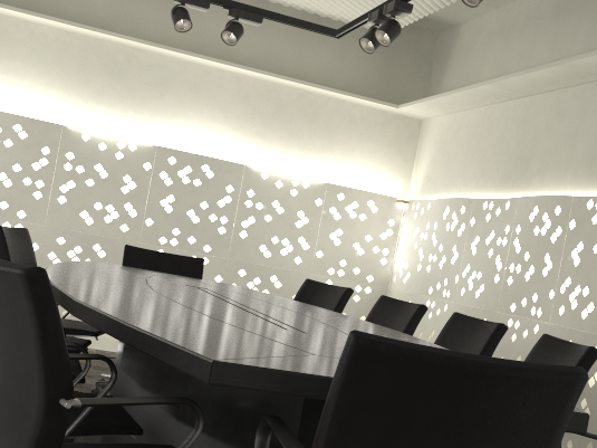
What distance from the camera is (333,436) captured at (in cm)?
151

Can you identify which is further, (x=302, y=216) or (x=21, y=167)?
(x=302, y=216)

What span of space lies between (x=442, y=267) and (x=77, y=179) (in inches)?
95.2

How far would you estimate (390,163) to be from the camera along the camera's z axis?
729 cm

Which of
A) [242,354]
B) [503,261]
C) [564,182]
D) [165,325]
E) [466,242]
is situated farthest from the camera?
[466,242]

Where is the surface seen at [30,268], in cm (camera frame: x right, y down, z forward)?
(-43, 7, 166)

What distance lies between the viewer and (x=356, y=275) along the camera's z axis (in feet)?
23.3

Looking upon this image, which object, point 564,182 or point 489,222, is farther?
point 489,222

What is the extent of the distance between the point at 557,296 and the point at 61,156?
339 cm

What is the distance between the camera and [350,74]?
7208 mm

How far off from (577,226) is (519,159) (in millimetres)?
982

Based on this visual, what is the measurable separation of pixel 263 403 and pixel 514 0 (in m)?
4.64

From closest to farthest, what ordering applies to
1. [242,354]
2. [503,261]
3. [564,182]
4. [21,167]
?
1. [242,354]
2. [564,182]
3. [503,261]
4. [21,167]

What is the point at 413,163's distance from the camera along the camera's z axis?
7339mm

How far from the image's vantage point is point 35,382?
1695 mm

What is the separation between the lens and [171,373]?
8.62ft

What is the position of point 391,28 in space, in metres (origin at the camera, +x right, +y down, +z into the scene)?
(0.42, -0.89, 4.56)

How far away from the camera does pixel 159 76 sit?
6.87 meters

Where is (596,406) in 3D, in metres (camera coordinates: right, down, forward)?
(1.34, 0.82, 4.30)

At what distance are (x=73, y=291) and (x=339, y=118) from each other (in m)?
4.72

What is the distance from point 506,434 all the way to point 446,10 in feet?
18.1

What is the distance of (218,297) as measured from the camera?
144 inches
